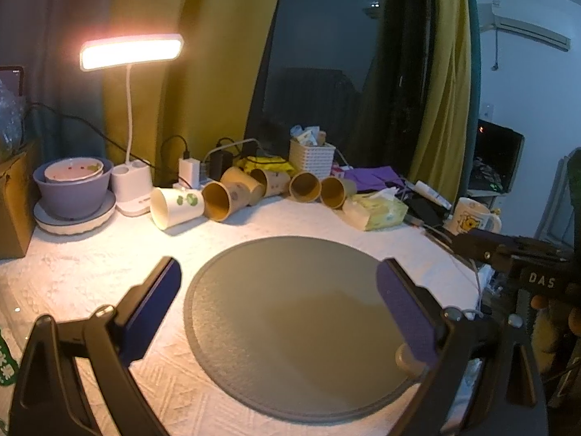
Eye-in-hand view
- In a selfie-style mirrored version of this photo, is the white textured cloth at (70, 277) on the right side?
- Yes.
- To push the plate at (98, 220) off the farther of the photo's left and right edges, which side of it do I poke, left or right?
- Left.
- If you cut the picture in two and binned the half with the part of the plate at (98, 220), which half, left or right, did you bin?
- Left.
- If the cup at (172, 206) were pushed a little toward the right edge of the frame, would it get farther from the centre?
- No.
